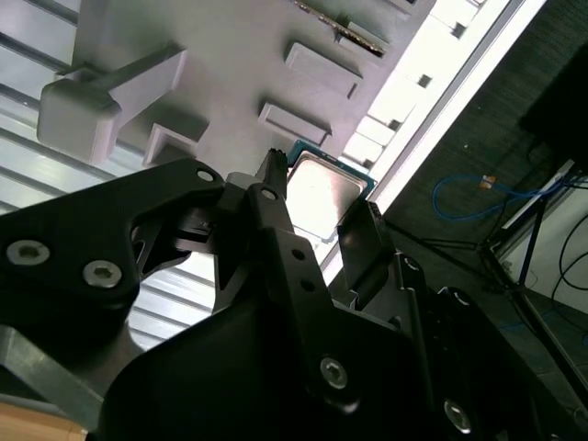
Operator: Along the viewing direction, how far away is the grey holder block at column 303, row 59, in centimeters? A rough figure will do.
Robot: about 26 centimeters
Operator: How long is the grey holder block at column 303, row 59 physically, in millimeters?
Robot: about 56 millimeters
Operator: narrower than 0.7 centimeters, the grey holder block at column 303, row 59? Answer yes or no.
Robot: no
